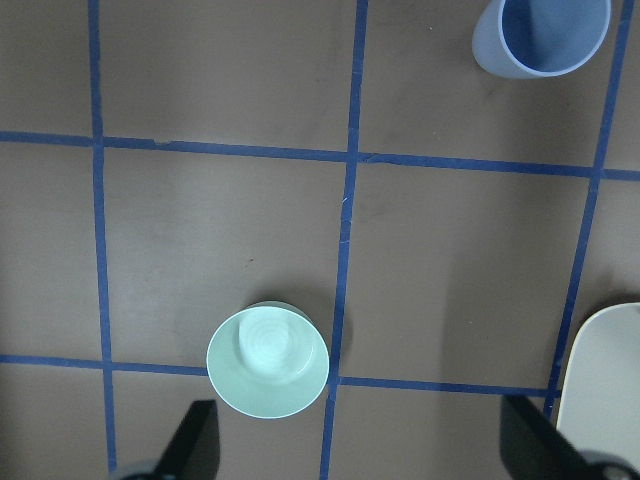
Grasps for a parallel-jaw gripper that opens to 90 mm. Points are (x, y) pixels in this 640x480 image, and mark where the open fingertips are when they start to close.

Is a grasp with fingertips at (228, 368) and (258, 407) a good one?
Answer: No

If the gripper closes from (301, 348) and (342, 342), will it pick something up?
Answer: Yes

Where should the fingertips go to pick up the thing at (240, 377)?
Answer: [[304, 360], [336, 368]]

